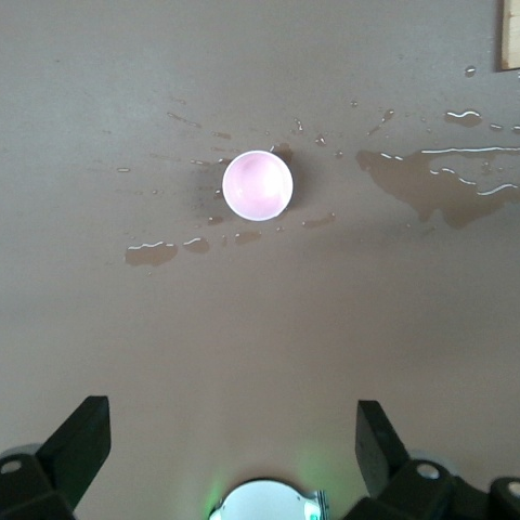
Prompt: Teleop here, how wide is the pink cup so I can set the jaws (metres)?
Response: approximately 0.079 m

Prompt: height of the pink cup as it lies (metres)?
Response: approximately 0.073 m

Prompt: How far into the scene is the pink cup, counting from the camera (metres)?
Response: approximately 0.504 m

